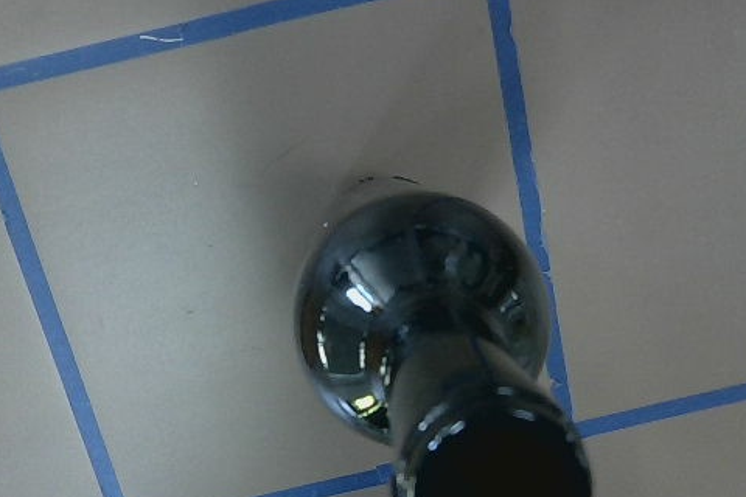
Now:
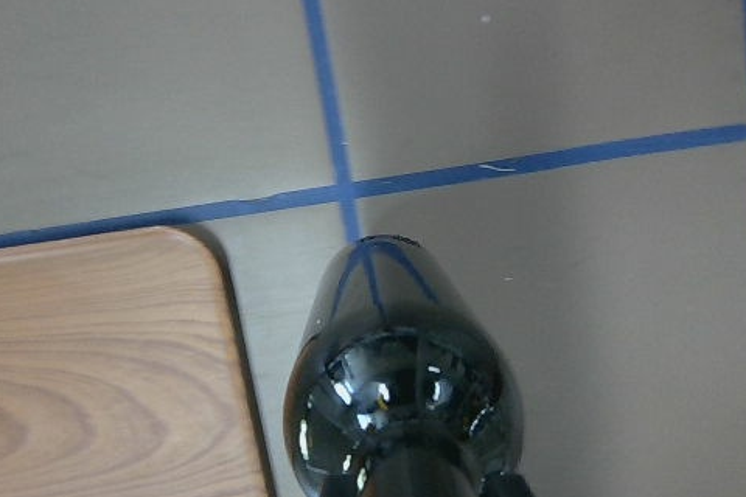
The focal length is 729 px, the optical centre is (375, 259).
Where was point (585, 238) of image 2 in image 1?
[288, 123]
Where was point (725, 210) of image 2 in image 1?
[460, 74]
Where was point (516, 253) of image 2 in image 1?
[204, 150]
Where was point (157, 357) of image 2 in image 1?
out of view
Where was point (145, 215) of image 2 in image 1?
out of view
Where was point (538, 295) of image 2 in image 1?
[241, 203]
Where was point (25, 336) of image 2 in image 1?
out of view
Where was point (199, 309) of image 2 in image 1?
out of view
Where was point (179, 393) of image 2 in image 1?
out of view
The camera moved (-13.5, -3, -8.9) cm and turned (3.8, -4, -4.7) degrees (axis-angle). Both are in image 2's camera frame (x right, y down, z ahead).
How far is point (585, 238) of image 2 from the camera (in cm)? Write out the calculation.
Match in image 1: (288, 123)
Lens distortion: small
Corrected for the turn = (288, 123) rotated by (-3.8, 4, 4.7) degrees = (349, 169)
Disparity in x = 349 - 585 = -236 px
Pixels from centre = 349 - 375 = -26 px
Depth = (focal length · move right - pixels from centre · move ahead) / disparity = (729 · (-13.5) - (-26) · (-8.9)) / (-236) = (-9841.5 - 231.4) / (-236) = -10072.9 / (-236) = 42.7 cm
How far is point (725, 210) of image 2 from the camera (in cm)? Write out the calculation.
Match in image 1: (460, 74)
Lens distortion: small
Corrected for the turn = (460, 74) rotated by (-3.8, 4, 4.7) degrees = (523, 132)
Disparity in x = 523 - 725 = -202 px
Pixels from centre = 523 - 375 = 148 px
Depth = (focal length · move right - pixels from centre · move ahead) / disparity = (729 · (-13.5) - 148 · (-8.9)) / (-202) = (-9841.5 - (-1317.2)) / (-202) = -8524.3 / (-202) = 42.2 cm
